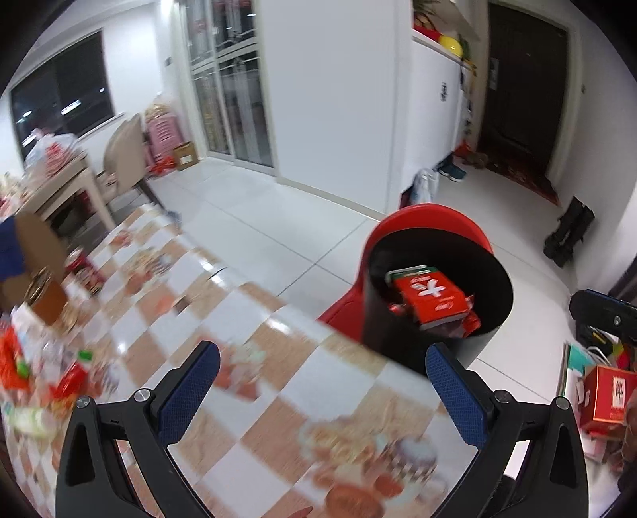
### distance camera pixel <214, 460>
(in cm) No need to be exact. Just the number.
17

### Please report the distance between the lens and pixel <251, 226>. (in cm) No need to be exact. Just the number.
134

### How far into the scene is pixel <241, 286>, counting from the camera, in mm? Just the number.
304

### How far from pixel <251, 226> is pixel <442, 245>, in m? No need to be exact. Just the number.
1.15

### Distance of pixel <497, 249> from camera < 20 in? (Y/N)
N

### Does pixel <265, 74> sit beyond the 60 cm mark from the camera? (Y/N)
Y

